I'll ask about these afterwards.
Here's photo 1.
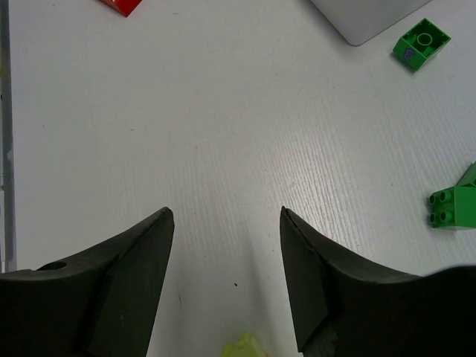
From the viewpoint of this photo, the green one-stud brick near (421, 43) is 28 cm away.
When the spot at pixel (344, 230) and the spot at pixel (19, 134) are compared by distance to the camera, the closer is the spot at pixel (344, 230).
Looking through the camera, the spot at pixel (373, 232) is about 26 cm away.
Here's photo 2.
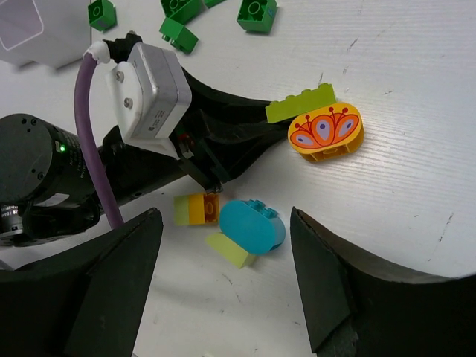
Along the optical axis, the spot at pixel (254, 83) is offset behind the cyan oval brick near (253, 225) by 4 cm.
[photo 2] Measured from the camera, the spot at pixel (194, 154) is 22 cm away.
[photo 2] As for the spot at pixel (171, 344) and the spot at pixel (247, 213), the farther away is the spot at pixel (171, 344).
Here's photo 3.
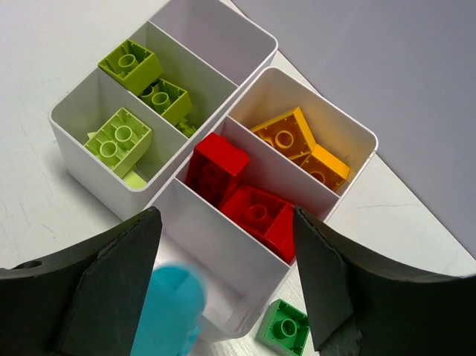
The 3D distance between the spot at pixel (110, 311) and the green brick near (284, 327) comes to 18 cm.
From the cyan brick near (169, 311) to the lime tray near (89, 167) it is 13 cm.
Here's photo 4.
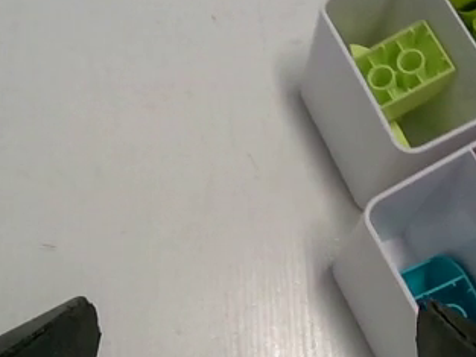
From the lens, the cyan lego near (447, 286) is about 26 cm away.
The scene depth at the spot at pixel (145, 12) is 38 cm.
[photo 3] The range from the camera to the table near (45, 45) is 33 cm.
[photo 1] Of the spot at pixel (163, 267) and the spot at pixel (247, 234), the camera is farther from the spot at pixel (247, 234).
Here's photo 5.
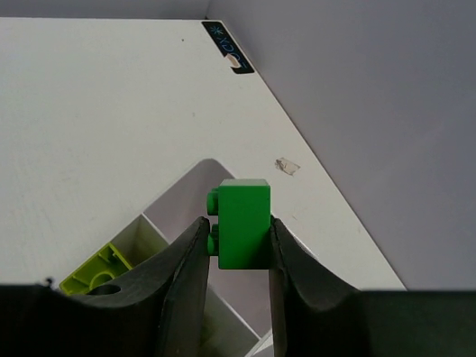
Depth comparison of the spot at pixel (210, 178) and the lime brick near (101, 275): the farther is the spot at pixel (210, 178).
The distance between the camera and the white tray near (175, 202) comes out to 22 cm.
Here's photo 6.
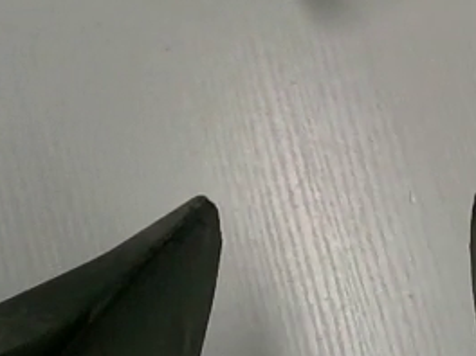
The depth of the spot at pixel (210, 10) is 33 cm.
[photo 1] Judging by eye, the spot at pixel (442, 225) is 23 cm from the camera.
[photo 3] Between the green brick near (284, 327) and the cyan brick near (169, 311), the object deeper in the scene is the green brick.
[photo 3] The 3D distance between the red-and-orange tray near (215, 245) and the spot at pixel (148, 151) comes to 10 cm.
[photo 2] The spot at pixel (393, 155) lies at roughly 26 cm from the camera.
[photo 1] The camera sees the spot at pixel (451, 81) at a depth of 28 cm.
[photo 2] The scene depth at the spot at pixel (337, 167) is 28 cm.
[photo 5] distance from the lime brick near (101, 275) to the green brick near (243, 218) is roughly 10 cm
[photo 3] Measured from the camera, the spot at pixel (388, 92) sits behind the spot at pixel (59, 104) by 16 cm.
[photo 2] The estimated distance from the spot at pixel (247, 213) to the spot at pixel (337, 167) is 10 cm.
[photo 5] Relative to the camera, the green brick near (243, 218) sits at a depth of 13 cm.
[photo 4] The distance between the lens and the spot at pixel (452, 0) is 28 cm.
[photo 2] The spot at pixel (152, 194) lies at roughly 37 cm from the camera.
